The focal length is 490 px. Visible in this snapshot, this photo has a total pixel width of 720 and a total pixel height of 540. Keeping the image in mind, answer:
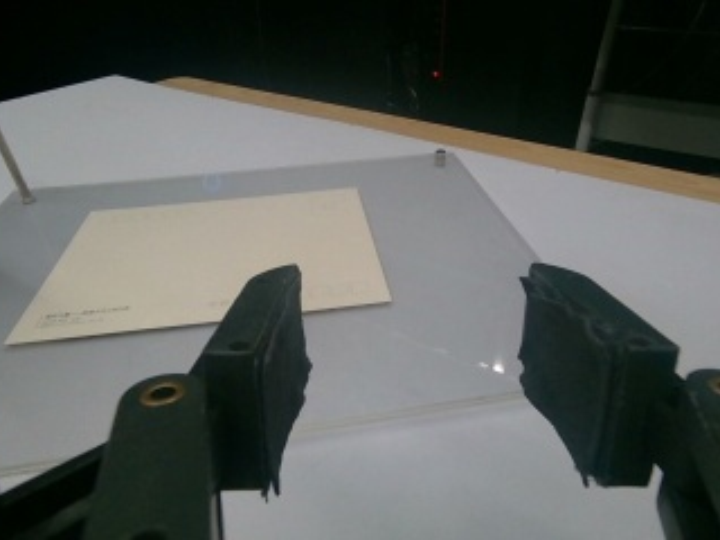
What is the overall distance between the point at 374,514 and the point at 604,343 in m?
0.120

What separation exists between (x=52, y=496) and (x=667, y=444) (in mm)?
81

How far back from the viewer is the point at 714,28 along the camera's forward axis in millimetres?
1349

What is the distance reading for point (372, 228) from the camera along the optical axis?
1.029 ft

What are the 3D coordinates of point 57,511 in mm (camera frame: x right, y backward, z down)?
(-39, -63, 31)

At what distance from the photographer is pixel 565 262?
0.915ft

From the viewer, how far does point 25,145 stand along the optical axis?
450 mm

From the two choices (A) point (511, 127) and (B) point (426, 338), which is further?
(A) point (511, 127)

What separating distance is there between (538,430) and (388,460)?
2.36 inches

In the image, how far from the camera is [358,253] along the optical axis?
0.289 m

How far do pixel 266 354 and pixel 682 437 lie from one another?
0.057 m

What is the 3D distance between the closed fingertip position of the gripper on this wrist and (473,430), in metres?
0.100

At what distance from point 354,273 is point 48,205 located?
23.4 centimetres

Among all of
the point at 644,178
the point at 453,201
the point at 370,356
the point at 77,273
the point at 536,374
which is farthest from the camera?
the point at 644,178

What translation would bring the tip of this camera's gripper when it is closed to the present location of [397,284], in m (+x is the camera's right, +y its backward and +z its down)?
(0.009, -0.152, 0.001)

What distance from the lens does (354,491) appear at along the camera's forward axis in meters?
0.169

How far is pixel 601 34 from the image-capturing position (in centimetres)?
146.2

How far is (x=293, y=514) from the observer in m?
0.163

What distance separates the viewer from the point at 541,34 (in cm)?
160.8

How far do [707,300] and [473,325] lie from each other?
0.126 metres

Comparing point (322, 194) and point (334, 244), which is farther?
point (322, 194)

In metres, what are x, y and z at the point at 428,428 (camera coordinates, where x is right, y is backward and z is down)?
(0.027, -0.190, 0.062)

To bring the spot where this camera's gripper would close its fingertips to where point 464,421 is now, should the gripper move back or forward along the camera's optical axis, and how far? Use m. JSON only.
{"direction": "forward", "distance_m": 0.079}

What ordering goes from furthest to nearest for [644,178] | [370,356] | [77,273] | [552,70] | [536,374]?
[552,70], [644,178], [77,273], [370,356], [536,374]

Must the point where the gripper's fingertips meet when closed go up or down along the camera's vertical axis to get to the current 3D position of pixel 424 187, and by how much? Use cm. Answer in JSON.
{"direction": "up", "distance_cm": 6.7}

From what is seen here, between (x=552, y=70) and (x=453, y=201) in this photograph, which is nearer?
(x=453, y=201)

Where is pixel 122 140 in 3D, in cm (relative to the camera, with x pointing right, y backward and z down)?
(-21.8, -45.4, -11.9)
